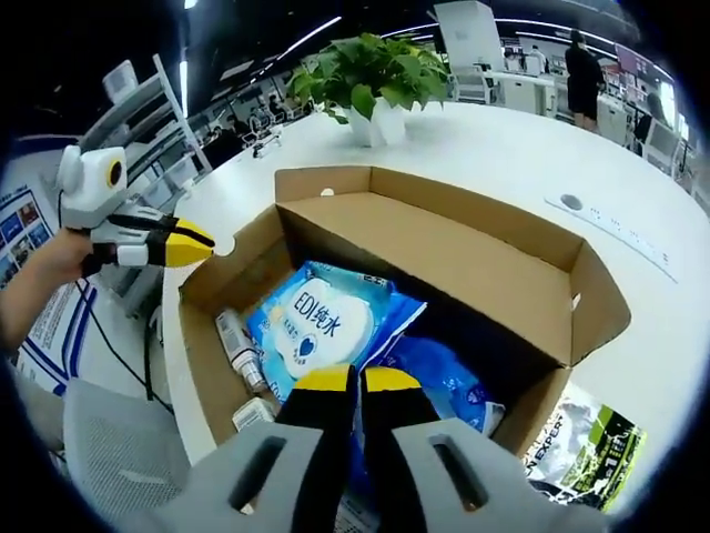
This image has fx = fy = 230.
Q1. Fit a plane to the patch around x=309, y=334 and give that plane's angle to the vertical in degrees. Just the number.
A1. 69

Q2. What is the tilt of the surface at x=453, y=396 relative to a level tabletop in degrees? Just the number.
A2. 13

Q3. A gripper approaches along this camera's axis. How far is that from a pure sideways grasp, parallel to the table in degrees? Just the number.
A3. 44

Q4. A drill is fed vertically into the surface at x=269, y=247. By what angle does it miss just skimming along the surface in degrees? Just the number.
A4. 0

